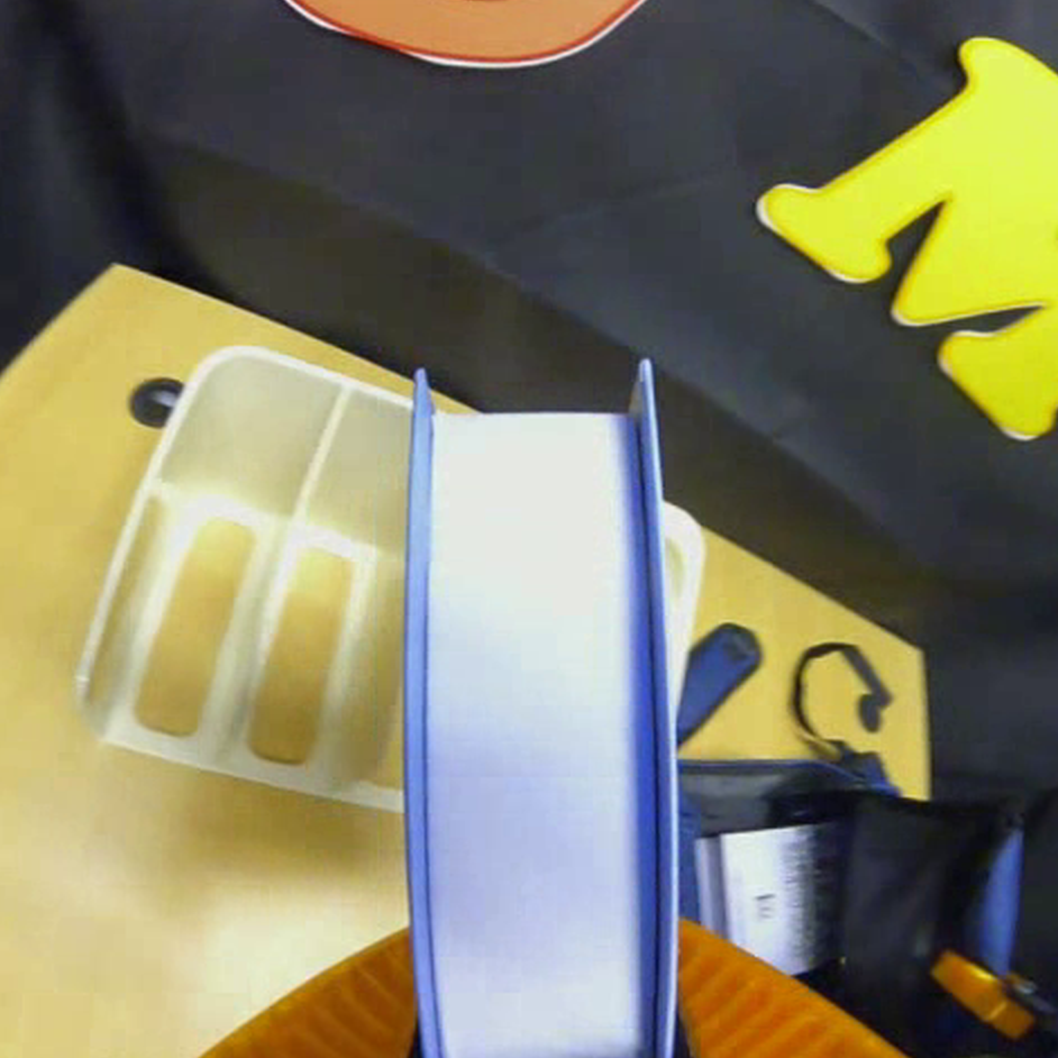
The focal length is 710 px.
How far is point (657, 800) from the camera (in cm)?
10.5
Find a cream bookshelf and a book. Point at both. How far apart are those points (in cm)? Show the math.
Cream bookshelf: at (243, 582), depth ≈ 46.8 cm
Book: at (535, 796), depth ≈ 10.5 cm
Gap across the image ≈ 22.4 cm
Depth gap = 46.8 - 10.5 = 36.3 cm
Distance = √(gap across the image² + depth gap²) = √(22.4² + 36.3²) = 42.7 cm
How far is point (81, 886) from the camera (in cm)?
34.4
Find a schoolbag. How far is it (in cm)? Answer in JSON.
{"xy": [895, 863], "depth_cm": 50.9}
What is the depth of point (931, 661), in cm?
87.3
